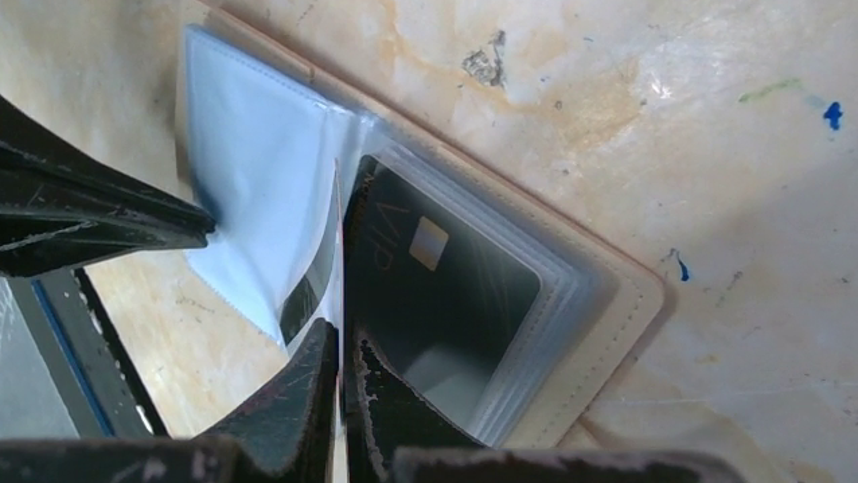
Operator: Distance between end-effector fingertips and the dark card at pixel (x=448, y=284)?
a) 3.2 cm
b) 5.7 cm
Robot: a) 3.2 cm
